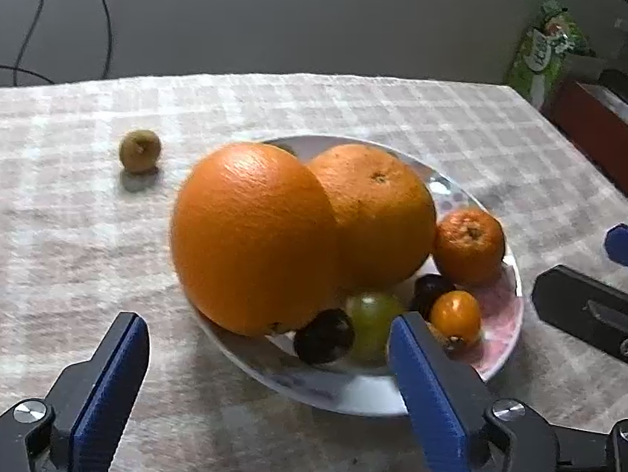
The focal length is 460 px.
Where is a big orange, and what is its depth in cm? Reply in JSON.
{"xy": [250, 221], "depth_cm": 15.0}
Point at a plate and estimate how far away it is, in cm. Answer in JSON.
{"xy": [342, 387], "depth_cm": 16.7}
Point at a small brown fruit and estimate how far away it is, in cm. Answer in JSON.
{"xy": [139, 147], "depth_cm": 26.9}
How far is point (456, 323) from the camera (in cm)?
18.4
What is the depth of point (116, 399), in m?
0.089
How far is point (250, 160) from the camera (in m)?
0.165
